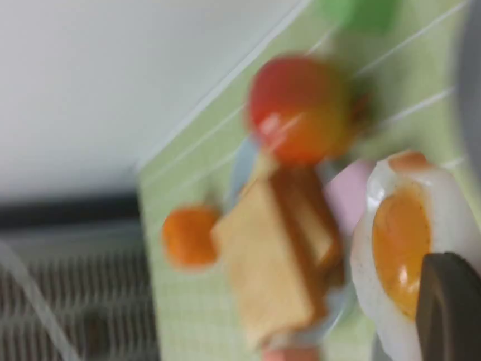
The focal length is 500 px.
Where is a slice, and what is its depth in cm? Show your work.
Location: (274, 279)
Endpoints: (244, 197), (291, 329)
Size in the image = √((291 - 244)² + (329 - 197)²) = 140 px
Physical size ≈ 10.4 cm
Depth = focal length · physical size / size in the image = 500 · 10.4 / 140 = 37.1 cm
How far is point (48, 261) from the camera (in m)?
0.955
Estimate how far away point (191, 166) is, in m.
0.626
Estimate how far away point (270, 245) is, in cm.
36.8
